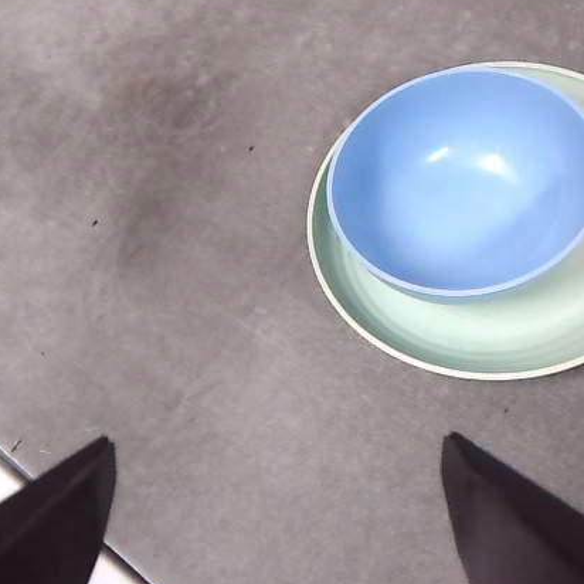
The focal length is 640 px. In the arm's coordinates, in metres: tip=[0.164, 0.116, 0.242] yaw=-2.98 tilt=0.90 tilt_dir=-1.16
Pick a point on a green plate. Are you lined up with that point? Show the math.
Green plate: at (539, 329)
Going straight down, the gripper lands at: (411, 571)
Gap right in the picture: about 0.079 m
Gap up in the picture: about 0.117 m
Picture right, in the arm's axes = (cos(yaw), sin(yaw)) = (cos(-2.98), sin(-2.98)) = (-0.987, -0.161)
Picture up, in the arm's axes = (-sin(yaw), cos(yaw)) = (0.161, -0.987)
Move = gap right * picture right + gap up * picture up = 0.079 * (-0.987, -0.161) + 0.117 * (0.161, -0.987) = (-0.059, -0.128) m
Target = tip + move = (0.164, 0.116) + (-0.059, -0.128) = (0.105, -0.012) m
Length of the move = sqrt((-0.059)^2 + (-0.128)^2) = 0.141 m
Lined up (within 0.02 m)? 0.141 >= 0.02, so no
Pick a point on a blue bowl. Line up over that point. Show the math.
Blue bowl: at (469, 173)
Going straight down, the gripper lands at: (411, 571)
Gap right in the picture: about 0.058 m
Gap up in the picture: about 0.224 m
Picture right, in the arm's axes = (cos(yaw), sin(yaw)) = (cos(-2.98), sin(-2.98)) = (-0.987, -0.161)
Picture up, in the arm's axes = (-sin(yaw), cos(yaw)) = (0.161, -0.987)
Move = gap right * picture right + gap up * picture up = 0.058 * (-0.987, -0.161) + 0.224 * (0.161, -0.987) = (-0.021, -0.230) m
Target = tip + move = (0.164, 0.116) + (-0.021, -0.230) = (0.143, -0.114) m
Length of the move = sqrt((-0.021)^2 + (-0.230)^2) = 0.231 m
Already lined up (within 0.02 m)? 0.231 >= 0.02, so no
